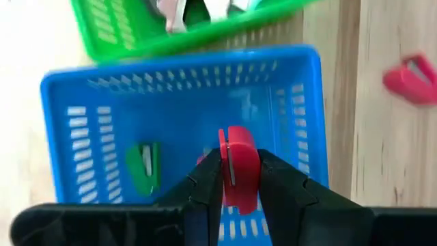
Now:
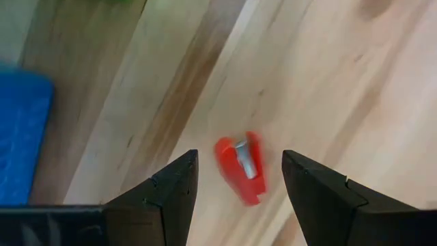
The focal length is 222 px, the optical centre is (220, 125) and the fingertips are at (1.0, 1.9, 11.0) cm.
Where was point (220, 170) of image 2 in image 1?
[390, 93]
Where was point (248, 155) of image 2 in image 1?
[419, 69]
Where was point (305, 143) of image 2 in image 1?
out of view
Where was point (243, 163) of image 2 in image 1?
[419, 76]
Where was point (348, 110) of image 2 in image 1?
out of view
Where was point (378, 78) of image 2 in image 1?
out of view
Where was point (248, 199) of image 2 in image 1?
[430, 102]
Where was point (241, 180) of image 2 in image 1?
[421, 90]
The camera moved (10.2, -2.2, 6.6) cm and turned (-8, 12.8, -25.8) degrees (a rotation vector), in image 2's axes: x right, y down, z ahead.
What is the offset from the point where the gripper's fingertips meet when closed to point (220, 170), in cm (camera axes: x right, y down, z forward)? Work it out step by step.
In image 1: (390, 93)
Lens distortion: small
Without the rotation = (390, 93) rotated by (8, -12.8, 25.8) degrees = (328, 126)
Disparity in x = 328 - 220 = 108 px
Pixels from centre = 328 - 220 = 108 px
Depth = (focal length * move right - pixels from centre * move ahead) / disparity = (222 * 10.2 - 108 * 6.6) / 108 = (2264.4 - 712.8) / 108 = 1551.6 / 108 = 14.4 cm
Right of the camera = (x - centre x) * depth / focal length = (220 - 220) * 14.4 / 222 = 0.0 cm
Down from the camera = (y - centre y) * depth / focal length = (170 - 125) * 14.4 / 222 = 2.9 cm
Offset = (right, down, depth) - fingertips = (0.0, 2.9, 14.4) - (1.0, 1.9, 11.0) = (-1.0, 1.0, 3.4) cm
Between the fingers? no
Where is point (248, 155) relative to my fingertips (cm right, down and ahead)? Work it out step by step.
In image 1: (419, 69)
Lens distortion: small
Without the rotation = (419, 69) rotated by (8, -12.8, 25.8) degrees = (356, 118)
Disparity in x = 356 - 248 = 108 px
Pixels from centre = 356 - 220 = 136 px
Depth = (focal length * move right - pixels from centre * move ahead) / disparity = (222 * 10.2 - 136 * 6.6) / 108 = (2264.4 - 897.6) / 108 = 1366.8 / 108 = 12.7 cm
Right of the camera = (x - centre x) * depth / focal length = (248 - 220) * 12.7 / 222 = 1.6 cm
Down from the camera = (y - centre y) * depth / focal length = (155 - 125) * 12.7 / 222 = 1.7 cm
Offset = (right, down, depth) - fingertips = (1.6, 1.7, 12.7) - (1.0, 1.9, 11.0) = (0.6, -0.2, 1.7) cm
Between the fingers? no
